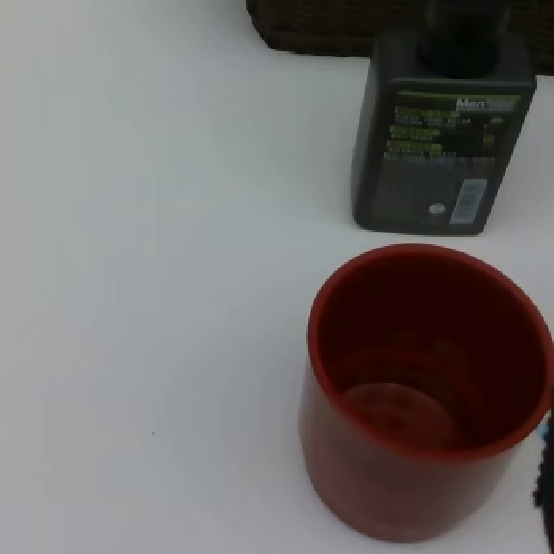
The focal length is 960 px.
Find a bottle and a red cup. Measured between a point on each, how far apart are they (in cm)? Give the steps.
Bottle: pixel (450, 86), depth ≈ 39.7 cm
Red cup: pixel (432, 375), depth ≈ 40.4 cm
Gap across the image ≈ 12.0 cm
Depth gap = 40.4 − 39.7 = 0.7 cm
Total distance = √(gap across the image² + depth gap²) = √(12.0² + 0.7²) = 12.0 cm
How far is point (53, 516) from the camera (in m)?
0.381
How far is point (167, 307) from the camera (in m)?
0.443
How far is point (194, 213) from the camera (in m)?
0.479
